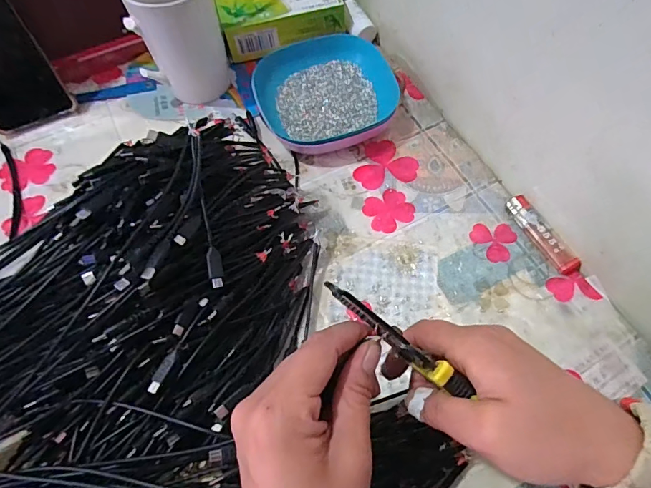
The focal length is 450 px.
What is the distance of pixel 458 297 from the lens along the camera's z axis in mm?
376

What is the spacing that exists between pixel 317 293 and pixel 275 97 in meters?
0.227

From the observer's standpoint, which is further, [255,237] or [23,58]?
[23,58]

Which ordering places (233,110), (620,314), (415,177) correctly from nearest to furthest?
(620,314)
(415,177)
(233,110)

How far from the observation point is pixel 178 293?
0.328m

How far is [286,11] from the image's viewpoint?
19.45 inches

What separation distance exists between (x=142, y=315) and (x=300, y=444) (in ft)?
0.545

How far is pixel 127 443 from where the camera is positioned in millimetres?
304

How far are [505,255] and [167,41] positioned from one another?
1.237 ft

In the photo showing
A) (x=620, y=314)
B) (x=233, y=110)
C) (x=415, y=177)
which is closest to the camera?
(x=620, y=314)

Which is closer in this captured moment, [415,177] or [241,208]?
[241,208]

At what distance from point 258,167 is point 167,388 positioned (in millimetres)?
189

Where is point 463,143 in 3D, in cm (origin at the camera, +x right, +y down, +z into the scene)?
(14.5, -10.6, 45.6)

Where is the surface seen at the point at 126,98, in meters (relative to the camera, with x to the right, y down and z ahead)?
(-0.216, -0.159, 0.509)

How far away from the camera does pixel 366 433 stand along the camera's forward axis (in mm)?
223

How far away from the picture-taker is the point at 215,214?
13.85 inches

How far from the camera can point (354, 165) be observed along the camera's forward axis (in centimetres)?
45.2

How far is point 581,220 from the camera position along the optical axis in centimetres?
35.2

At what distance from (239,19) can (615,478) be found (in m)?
0.515

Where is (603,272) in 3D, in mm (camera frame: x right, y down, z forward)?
(234, 24, 356)

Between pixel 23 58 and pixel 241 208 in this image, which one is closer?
pixel 241 208

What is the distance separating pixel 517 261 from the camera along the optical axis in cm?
39.1

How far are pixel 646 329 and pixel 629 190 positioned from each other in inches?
4.86
